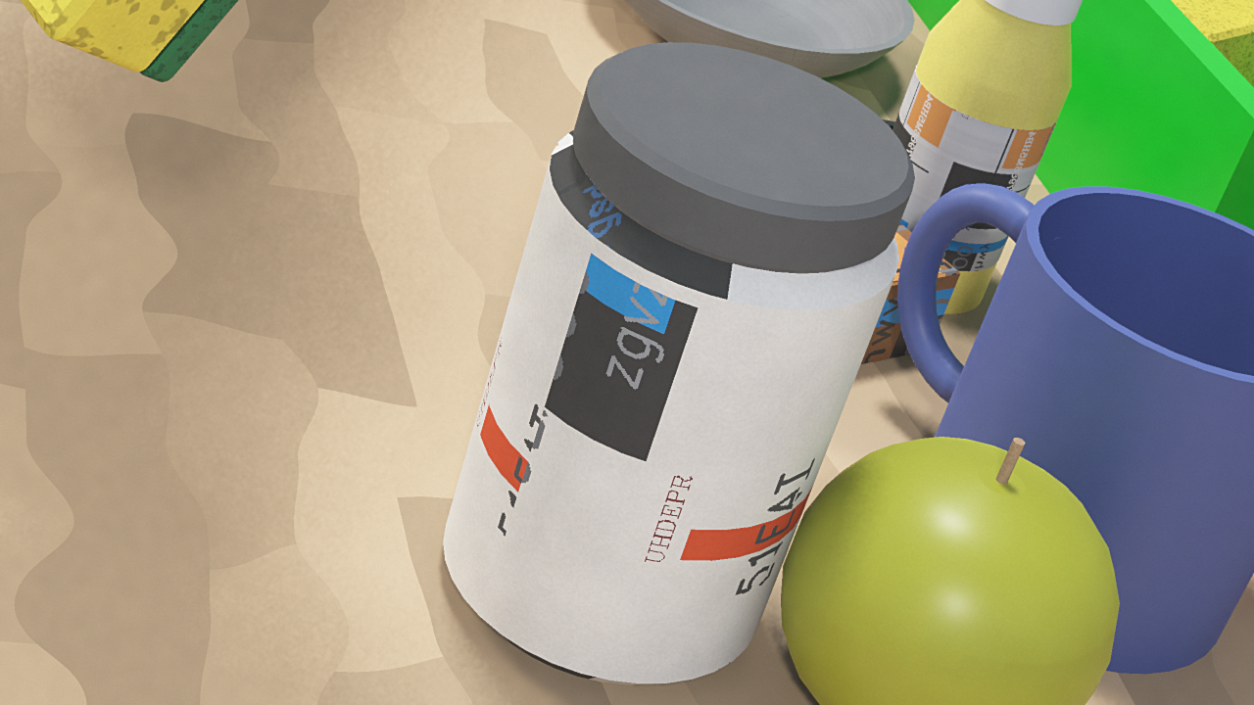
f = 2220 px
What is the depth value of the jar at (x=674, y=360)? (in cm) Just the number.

42.1

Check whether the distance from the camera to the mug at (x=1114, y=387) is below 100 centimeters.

Yes

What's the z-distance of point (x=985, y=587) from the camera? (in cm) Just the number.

43.8

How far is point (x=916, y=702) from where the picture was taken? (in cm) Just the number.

44.3

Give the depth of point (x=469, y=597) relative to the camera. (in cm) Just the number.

47.1

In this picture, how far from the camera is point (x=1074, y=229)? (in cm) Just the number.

54.4

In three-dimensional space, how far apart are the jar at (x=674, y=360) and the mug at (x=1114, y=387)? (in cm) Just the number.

11.8

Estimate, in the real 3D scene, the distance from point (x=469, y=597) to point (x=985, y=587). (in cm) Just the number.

10.9

